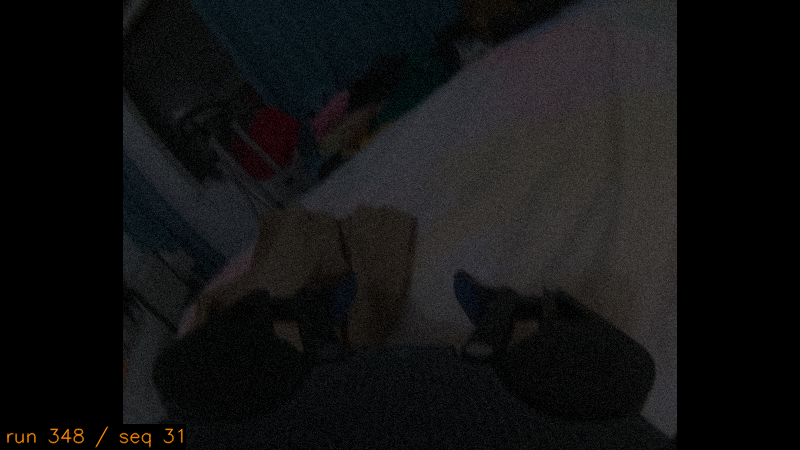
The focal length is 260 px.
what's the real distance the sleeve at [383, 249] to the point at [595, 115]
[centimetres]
23.6cm
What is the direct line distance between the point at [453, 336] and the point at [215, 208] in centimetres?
181.2cm
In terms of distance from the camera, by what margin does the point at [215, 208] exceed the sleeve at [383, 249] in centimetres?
117.9cm
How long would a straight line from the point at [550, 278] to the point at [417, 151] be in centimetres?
22.6cm
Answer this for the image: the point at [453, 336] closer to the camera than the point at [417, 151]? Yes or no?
yes
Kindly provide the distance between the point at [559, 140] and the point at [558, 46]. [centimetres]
23.9cm
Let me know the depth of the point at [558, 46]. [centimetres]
28.2cm
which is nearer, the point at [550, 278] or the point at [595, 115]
the point at [550, 278]
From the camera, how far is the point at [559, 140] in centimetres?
19.1cm
